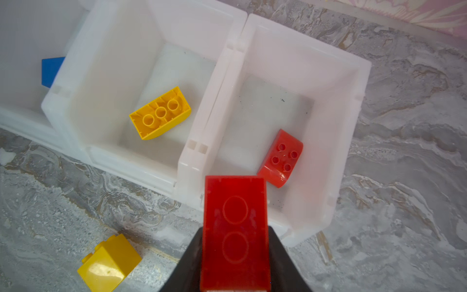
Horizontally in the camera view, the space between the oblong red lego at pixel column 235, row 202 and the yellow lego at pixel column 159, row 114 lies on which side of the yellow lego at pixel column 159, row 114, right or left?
right
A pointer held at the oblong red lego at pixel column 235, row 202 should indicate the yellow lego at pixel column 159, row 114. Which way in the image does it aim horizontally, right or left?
left
